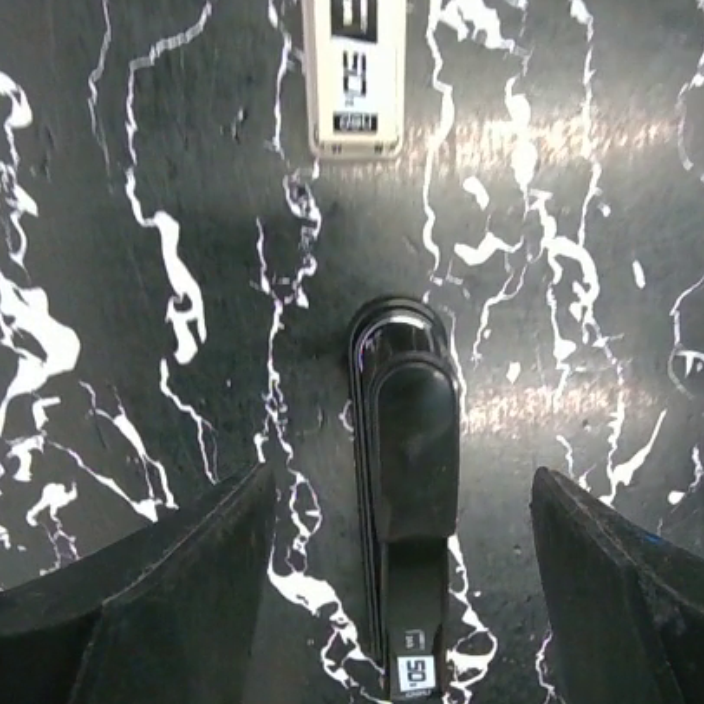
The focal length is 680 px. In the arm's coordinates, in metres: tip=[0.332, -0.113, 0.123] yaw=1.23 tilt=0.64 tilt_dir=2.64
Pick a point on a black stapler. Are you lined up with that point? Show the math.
Black stapler: pixel (401, 373)
Going straight down, the gripper lands at: (383, 421)
Gap right in the image ≈ 0.005 m
Gap up in the image ≈ 0.015 m
Image right, in the arm's axes = (cos(yaw), sin(yaw)) = (cos(1.23), sin(1.23)) = (0.334, 0.942)
Image up, in the arm's axes = (-sin(yaw), cos(yaw)) = (-0.942, 0.334)
Move = gap right × image right + gap up × image up = 0.005 × (0.334, 0.942) + 0.015 × (-0.942, 0.334) = (-0.012, 0.010) m
New position = tip + move = (0.332, -0.113) + (-0.012, 0.010) = (0.320, -0.103) m
Distance to move = √((-0.012)² + 0.010²) = 0.016 m
Lined up (within 0.02 m)? 0.016 < 0.02, so yes
